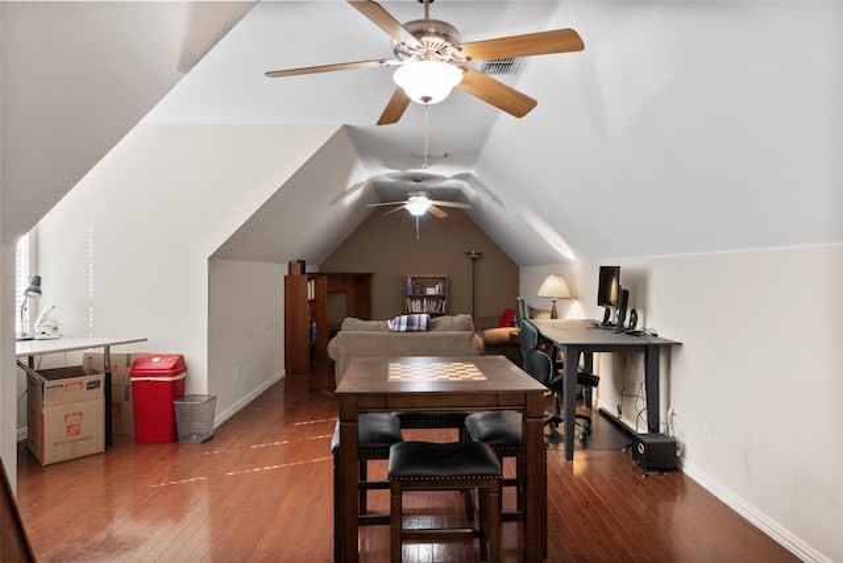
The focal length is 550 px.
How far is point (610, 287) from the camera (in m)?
4.852
